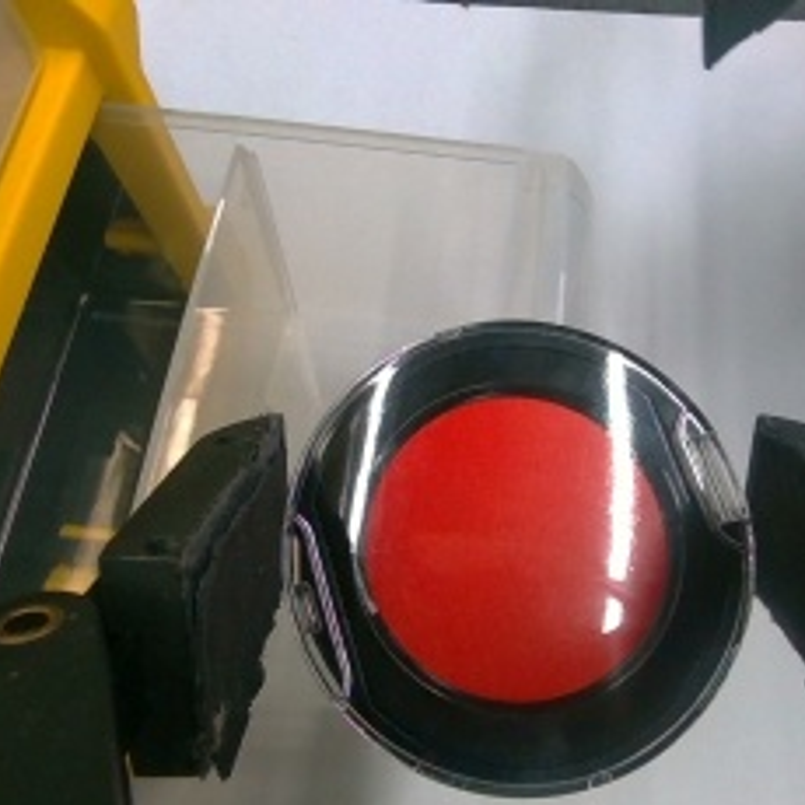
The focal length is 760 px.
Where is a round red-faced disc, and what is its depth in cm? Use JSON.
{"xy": [516, 533], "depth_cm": 8.4}
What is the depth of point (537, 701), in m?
0.08
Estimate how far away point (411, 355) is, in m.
0.09
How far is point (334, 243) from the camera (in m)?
0.20
